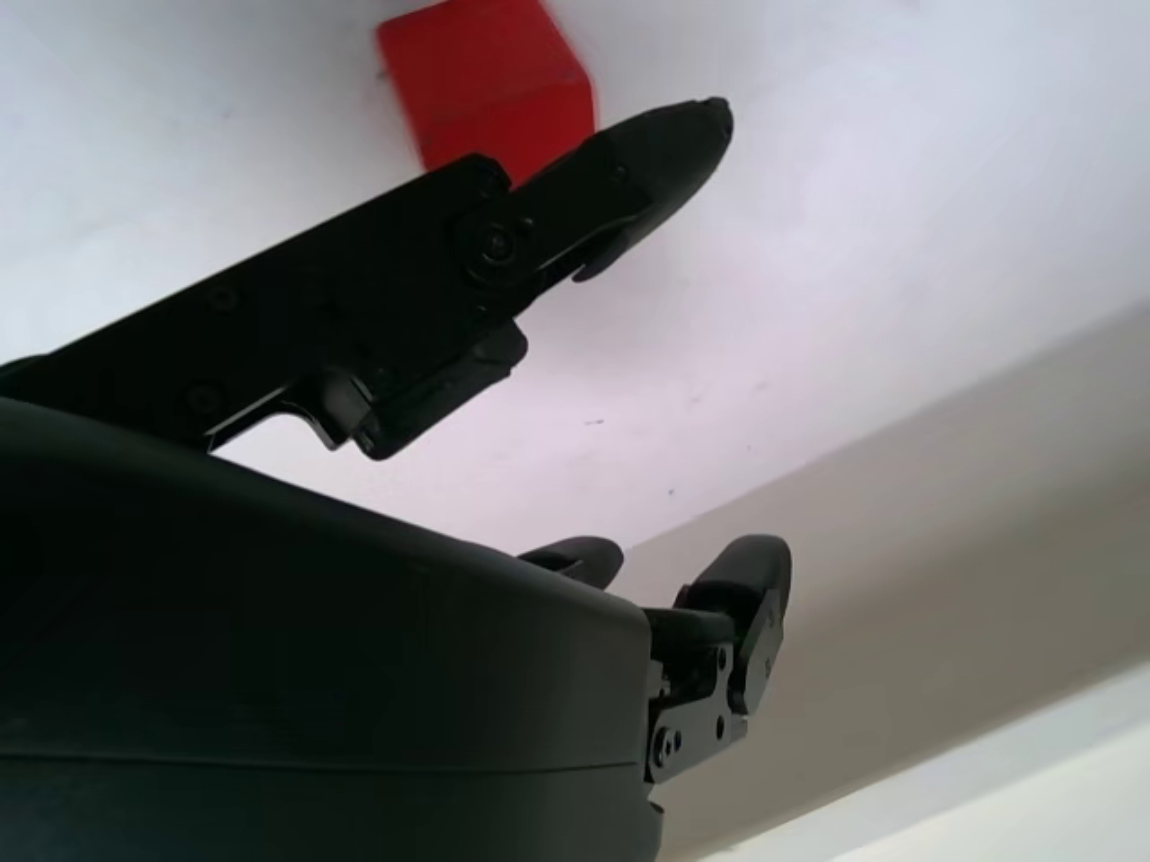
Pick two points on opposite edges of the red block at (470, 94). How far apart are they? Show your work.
Actual size: about 4.7 cm
Edges: (406, 121), (574, 52)
Apparent size = sqrt((574 - 406)^2 + (121 - 52)^2) = 182 px
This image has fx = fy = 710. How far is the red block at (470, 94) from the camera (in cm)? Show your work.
Depth = focal length * actual size / apparent size = 710 * 4.7 / 182 = 18.3 cm
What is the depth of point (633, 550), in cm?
57.5
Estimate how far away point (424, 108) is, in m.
0.171
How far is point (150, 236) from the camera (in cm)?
21.9
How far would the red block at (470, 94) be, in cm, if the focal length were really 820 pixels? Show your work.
Depth = focal length * actual size / apparent size = 820 * 4.7 / 182 = 21.2 cm
